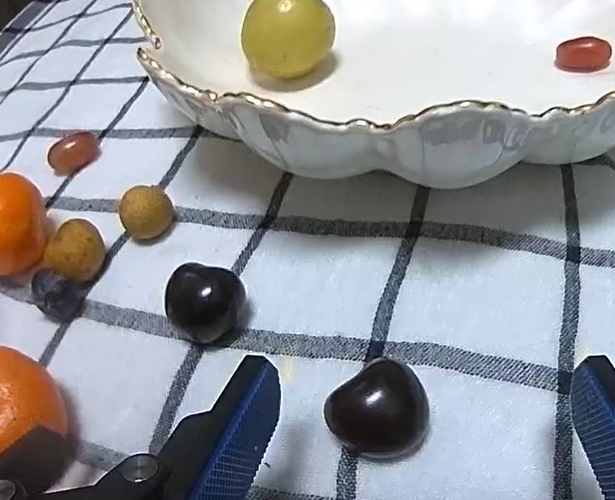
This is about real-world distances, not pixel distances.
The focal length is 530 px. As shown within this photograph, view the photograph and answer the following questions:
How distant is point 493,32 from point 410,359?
208 millimetres

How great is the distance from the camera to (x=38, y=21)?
0.41 m

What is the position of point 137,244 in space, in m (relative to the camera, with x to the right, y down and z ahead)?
(-0.074, -0.002, 0.218)

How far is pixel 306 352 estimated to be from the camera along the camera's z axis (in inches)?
6.78

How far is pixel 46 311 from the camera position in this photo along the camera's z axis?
192mm

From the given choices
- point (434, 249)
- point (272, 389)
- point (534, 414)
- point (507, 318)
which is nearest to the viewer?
point (272, 389)

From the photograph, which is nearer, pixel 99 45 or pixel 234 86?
pixel 234 86

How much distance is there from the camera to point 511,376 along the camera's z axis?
0.498ft

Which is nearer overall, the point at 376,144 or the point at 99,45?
the point at 376,144

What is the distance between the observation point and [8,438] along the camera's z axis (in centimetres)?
13.7

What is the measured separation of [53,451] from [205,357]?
6.3 cm

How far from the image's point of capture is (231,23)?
0.919 ft

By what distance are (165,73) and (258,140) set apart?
0.148ft

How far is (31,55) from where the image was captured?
363 mm

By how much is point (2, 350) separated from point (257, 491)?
0.314 ft

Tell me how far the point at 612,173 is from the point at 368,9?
19.4 centimetres

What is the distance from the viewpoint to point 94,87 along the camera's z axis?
312 millimetres

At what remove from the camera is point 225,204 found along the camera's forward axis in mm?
225

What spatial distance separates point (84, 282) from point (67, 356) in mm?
34

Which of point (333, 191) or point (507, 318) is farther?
point (333, 191)

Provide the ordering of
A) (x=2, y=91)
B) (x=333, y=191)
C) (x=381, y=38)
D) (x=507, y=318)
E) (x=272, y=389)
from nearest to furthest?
(x=272, y=389) → (x=507, y=318) → (x=333, y=191) → (x=381, y=38) → (x=2, y=91)

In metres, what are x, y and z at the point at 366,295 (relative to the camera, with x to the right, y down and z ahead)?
(0.020, 0.016, 0.182)

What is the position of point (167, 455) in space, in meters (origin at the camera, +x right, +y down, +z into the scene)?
(-0.027, 0.037, 0.088)
